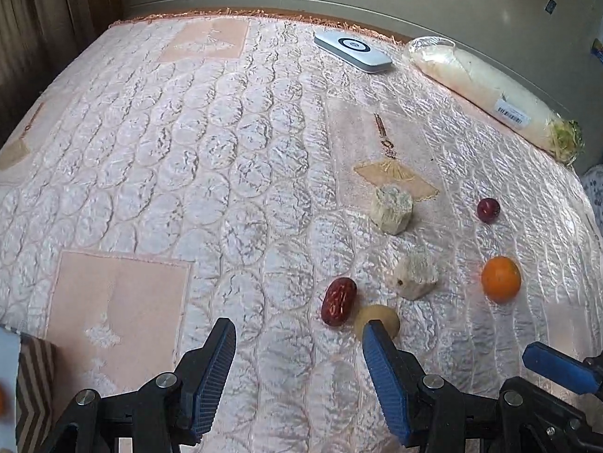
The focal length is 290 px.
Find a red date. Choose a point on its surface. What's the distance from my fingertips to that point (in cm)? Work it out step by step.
Where the fingertips would meet: at (296, 333), depth ≈ 13.1 cm
Red date: at (339, 299), depth ≈ 15.1 cm
Ahead = object depth - fingertip depth = 15.1 - 13.1 = 2.0 cm
Right of the fingertips ≈ 2.2 cm
Down from the fingertips ≈ -1.3 cm
Distance = √(ahead² + right² + down²) = √(2.0² + 2.2² + (-1.3)²) = 3.2 cm
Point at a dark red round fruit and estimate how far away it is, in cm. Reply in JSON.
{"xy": [489, 208], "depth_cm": 20.5}
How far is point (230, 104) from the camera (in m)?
0.226
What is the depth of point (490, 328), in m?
0.176
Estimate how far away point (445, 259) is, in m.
0.194
